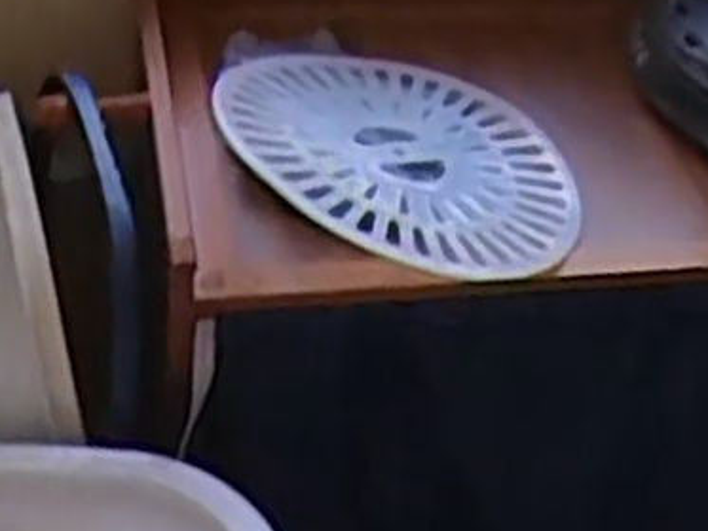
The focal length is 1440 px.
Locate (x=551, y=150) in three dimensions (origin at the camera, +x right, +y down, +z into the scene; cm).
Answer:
(12.6, -7.3, 91.1)

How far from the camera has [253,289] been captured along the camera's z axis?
772 millimetres

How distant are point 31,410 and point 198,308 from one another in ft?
0.33

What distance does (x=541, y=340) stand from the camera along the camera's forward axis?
874 millimetres

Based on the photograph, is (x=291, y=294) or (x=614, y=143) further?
(x=614, y=143)

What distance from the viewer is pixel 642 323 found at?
860 mm

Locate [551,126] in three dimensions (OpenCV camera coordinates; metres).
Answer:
(0.131, -0.092, 0.947)

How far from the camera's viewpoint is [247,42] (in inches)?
37.27

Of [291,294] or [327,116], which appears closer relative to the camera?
[291,294]

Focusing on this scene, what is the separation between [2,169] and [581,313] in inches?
13.41

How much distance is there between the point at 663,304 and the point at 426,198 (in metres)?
0.16

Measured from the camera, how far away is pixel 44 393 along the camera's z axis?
75.7 centimetres

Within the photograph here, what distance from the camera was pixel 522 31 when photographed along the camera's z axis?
3.432 ft

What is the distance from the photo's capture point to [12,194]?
79.4 cm

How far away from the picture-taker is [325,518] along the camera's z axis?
1008mm

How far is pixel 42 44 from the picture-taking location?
3.391 feet

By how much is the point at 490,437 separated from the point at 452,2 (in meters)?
0.31

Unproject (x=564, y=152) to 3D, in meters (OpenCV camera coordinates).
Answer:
(0.139, -0.074, 0.942)

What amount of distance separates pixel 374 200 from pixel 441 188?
54 millimetres

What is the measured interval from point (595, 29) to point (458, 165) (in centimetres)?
23.9
